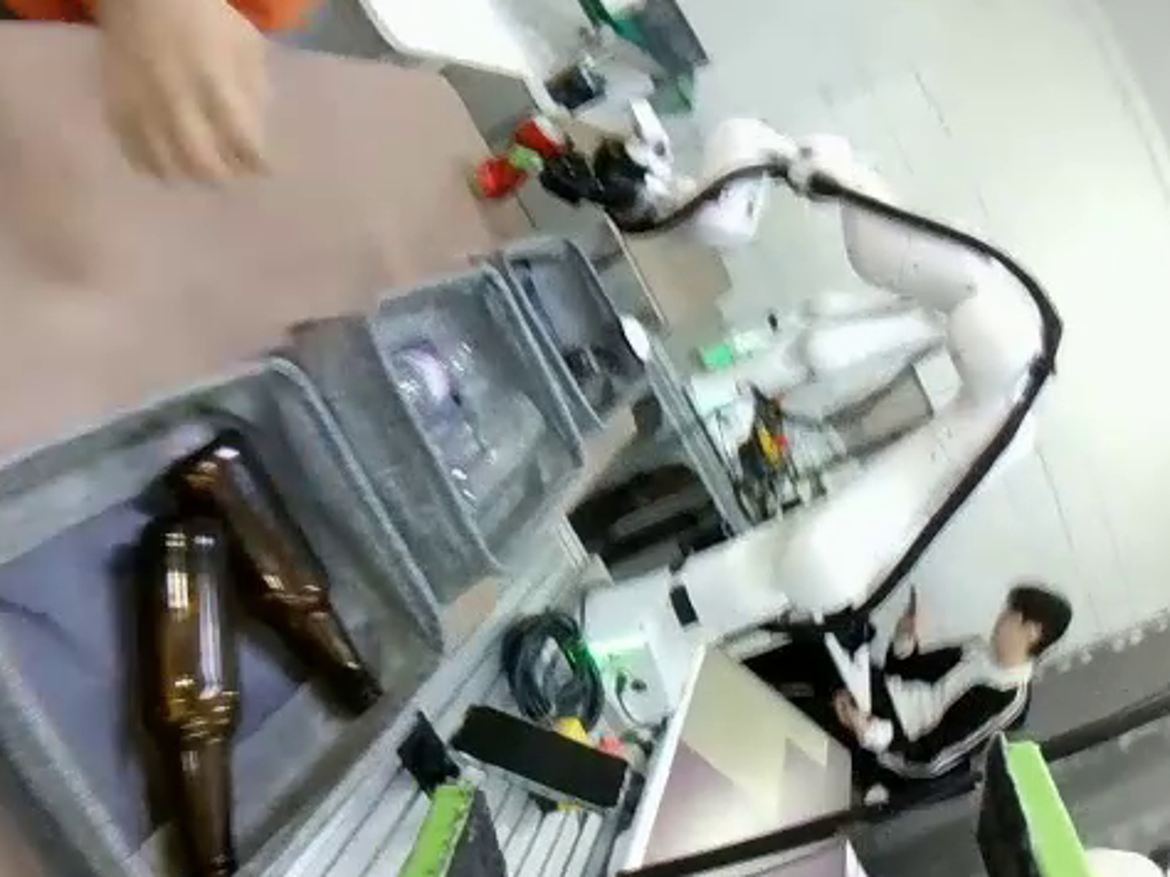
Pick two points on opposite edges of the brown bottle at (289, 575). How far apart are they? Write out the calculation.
Actual size ≈ 4.9 cm
Endpoints: (250, 601), (318, 557)
Size in pixels = √((318 − 250)² + (601 − 557)²) = 81 px
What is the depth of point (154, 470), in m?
0.496
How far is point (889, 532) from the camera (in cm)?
95.6
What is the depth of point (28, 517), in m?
0.400
